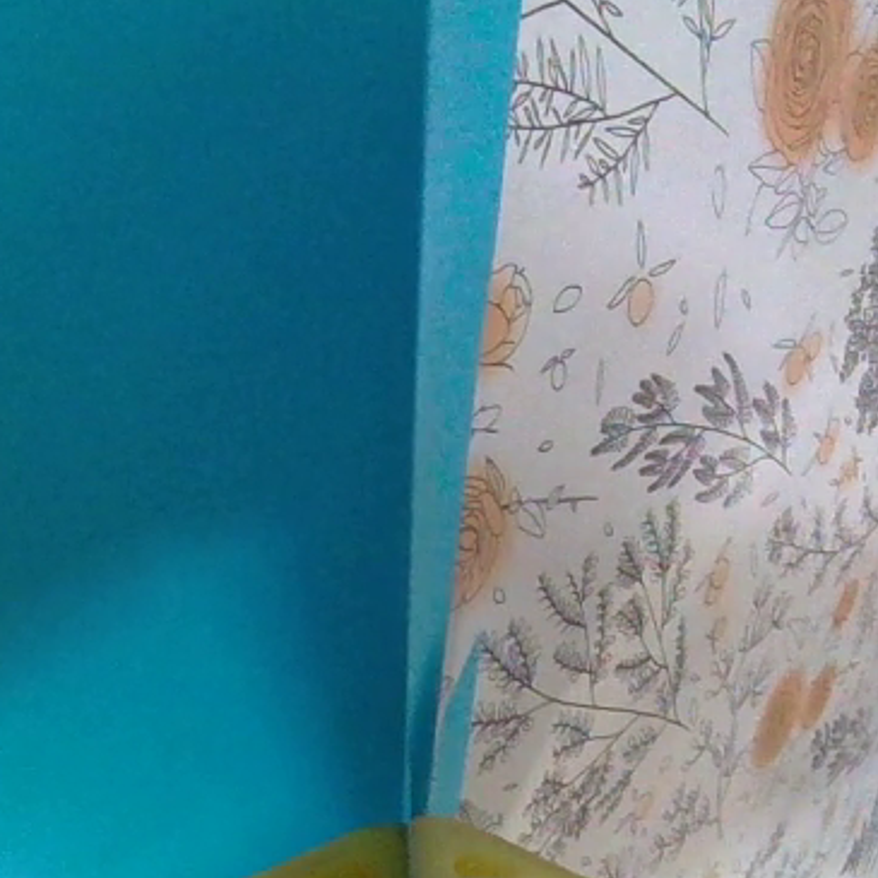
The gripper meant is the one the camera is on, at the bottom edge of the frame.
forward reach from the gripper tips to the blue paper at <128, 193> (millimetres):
12
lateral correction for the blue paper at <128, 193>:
left
